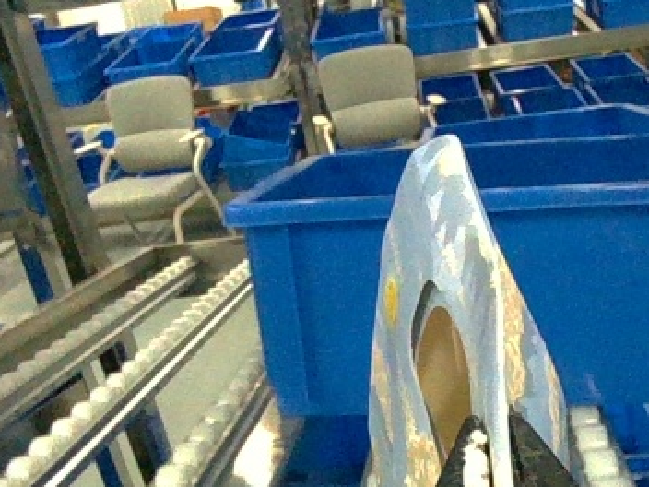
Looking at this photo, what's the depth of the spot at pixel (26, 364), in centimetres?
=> 93.6 centimetres
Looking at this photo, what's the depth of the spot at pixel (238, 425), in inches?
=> 26.7 inches
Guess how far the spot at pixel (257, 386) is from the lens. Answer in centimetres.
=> 75.3 centimetres
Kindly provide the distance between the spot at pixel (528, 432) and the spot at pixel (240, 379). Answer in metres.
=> 0.704 metres
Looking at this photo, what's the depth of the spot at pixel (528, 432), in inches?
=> 3.4 inches
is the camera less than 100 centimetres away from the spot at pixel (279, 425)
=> Yes
